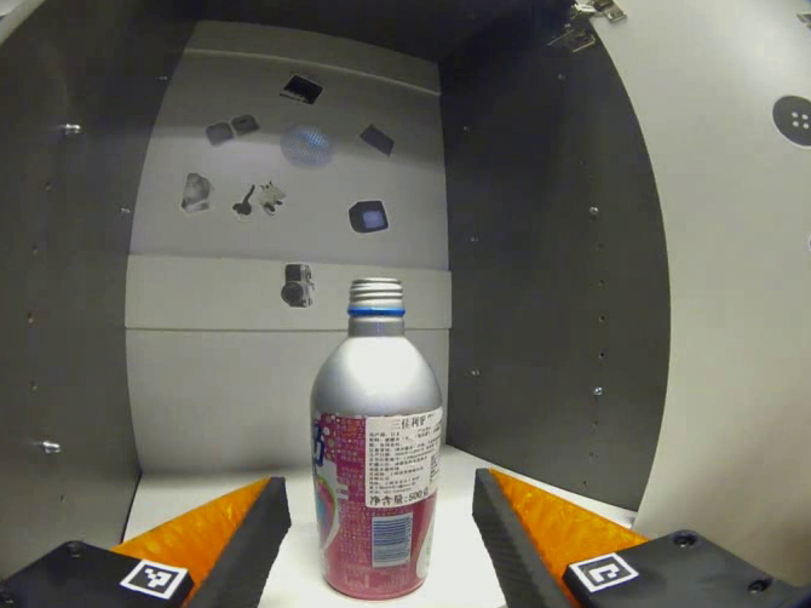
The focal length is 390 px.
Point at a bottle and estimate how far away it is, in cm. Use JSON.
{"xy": [379, 422], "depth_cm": 15.3}
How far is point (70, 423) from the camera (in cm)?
14.6
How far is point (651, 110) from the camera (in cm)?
19.4
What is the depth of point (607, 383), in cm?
25.5
